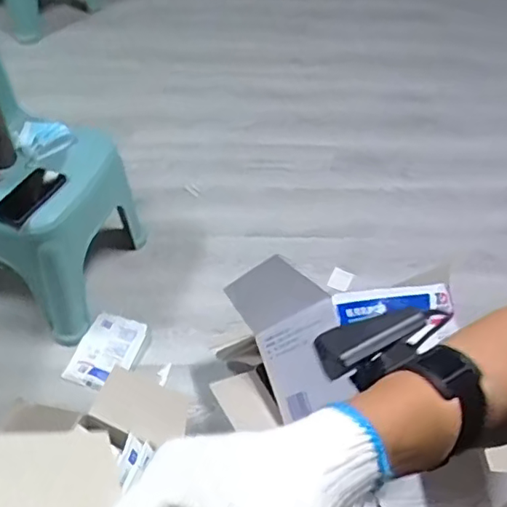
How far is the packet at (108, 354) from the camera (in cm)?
126.0
